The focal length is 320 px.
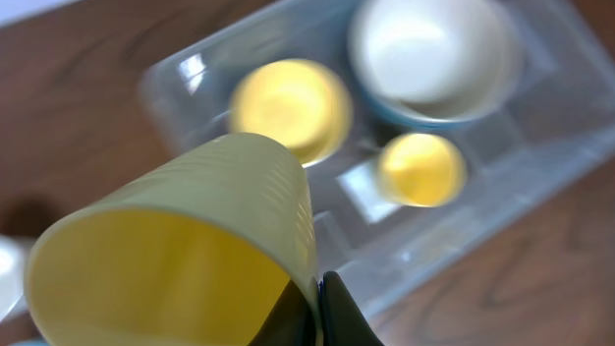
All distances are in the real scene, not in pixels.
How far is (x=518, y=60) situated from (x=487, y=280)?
12.25 inches

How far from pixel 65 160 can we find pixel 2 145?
7.7cm

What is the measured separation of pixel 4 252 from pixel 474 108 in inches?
20.10

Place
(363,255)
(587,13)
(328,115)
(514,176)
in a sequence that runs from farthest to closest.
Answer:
(587,13) → (514,176) → (363,255) → (328,115)

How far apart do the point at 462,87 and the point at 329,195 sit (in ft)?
0.660

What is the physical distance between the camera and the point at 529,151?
430mm

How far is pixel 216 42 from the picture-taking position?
0.425 m

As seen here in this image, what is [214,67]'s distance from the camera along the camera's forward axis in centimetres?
42.0

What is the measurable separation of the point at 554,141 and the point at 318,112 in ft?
1.097

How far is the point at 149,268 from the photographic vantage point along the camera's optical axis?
11.1 centimetres

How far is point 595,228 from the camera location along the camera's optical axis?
0.418 metres

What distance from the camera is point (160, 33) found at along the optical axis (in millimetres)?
422

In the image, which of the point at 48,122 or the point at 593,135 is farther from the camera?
the point at 593,135

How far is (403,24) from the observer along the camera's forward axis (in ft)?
1.226

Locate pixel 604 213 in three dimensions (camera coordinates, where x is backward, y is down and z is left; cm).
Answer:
(-42.2, 5.5, -39.9)

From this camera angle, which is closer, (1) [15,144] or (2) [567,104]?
(1) [15,144]

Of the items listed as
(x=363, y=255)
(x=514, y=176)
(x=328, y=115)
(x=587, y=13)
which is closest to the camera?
(x=328, y=115)

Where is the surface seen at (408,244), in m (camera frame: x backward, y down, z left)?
(-0.400, 0.090, -0.127)

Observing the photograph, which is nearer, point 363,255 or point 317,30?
point 363,255

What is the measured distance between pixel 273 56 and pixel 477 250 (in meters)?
0.367

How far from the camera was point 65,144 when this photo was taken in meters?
0.392

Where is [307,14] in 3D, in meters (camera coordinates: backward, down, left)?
(-0.439, -0.218, 0.001)

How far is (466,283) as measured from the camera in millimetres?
396
